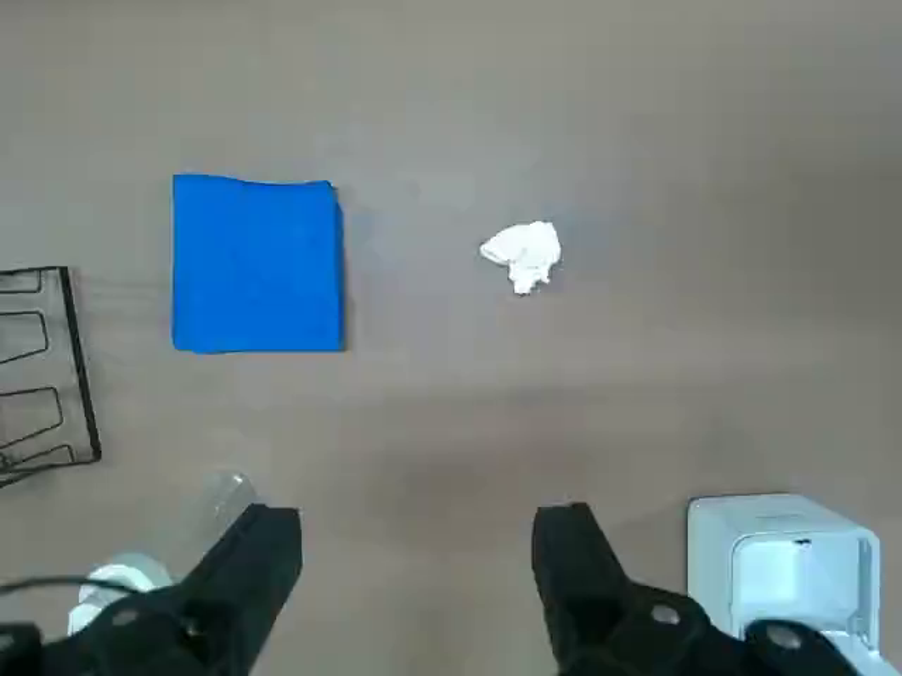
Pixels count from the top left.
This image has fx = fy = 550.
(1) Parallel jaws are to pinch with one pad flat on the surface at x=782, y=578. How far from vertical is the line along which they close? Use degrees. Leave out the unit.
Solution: 5
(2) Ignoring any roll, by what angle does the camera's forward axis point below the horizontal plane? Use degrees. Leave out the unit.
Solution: 85
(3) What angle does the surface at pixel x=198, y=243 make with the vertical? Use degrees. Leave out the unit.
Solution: 87
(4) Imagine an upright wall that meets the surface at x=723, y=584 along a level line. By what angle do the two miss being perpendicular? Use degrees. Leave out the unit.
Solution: 86
